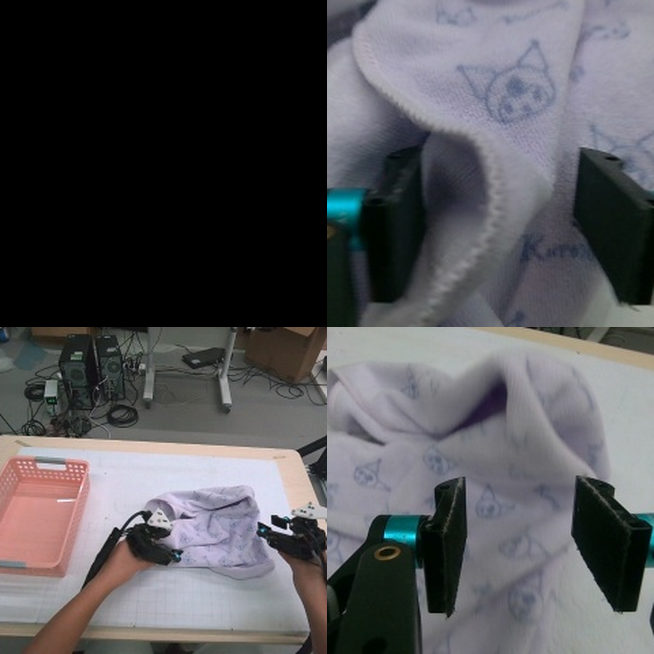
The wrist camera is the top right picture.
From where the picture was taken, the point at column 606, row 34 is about 5.1 inches away.
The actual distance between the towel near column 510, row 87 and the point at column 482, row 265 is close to 2.0 inches.
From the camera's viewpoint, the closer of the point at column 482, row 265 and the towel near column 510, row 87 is the point at column 482, row 265.
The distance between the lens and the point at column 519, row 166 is 3.2 inches.
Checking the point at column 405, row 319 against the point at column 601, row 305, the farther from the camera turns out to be the point at column 601, row 305.
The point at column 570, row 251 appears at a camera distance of 3.7 inches.
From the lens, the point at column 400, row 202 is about 3.0 inches away.
